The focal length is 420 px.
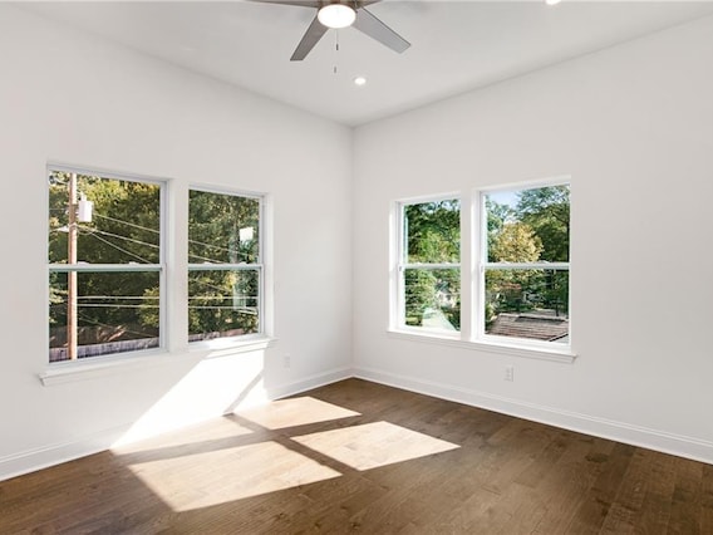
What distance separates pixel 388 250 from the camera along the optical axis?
191 inches

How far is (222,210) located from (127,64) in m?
1.38

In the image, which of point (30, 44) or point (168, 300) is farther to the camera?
point (168, 300)

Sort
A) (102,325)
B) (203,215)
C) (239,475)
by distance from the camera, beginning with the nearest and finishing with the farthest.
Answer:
1. (239,475)
2. (102,325)
3. (203,215)

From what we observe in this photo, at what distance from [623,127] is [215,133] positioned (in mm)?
3420

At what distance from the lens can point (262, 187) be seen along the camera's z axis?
424 centimetres

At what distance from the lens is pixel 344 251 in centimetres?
514

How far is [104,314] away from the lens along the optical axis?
3.30 meters

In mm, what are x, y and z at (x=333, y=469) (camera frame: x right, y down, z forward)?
(-156, 1364, 2838)

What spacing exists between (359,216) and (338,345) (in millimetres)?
1596

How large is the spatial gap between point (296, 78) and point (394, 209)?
178 cm

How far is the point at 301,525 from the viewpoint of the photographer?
7.34 ft

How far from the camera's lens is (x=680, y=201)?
2.98 metres

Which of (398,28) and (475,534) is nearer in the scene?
(475,534)

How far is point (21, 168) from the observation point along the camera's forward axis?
9.27 feet

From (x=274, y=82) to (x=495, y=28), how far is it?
198cm

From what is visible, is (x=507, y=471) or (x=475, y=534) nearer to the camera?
(x=475, y=534)

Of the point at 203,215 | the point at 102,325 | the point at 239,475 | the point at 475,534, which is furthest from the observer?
the point at 203,215

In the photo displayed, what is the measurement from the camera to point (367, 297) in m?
5.07

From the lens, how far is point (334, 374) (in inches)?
195

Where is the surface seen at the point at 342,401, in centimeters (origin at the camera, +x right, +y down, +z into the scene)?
(-14, 135, 422)

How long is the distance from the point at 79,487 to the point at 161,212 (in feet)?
6.92

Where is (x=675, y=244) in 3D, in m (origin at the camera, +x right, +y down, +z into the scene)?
(2.30, -0.17, 3.00)
